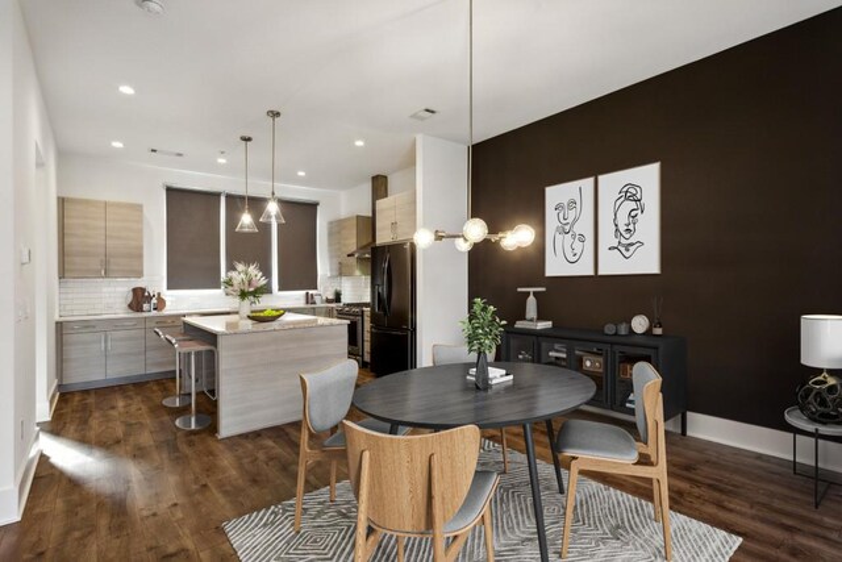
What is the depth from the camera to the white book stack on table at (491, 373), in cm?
251.4
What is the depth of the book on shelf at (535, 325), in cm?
439.1
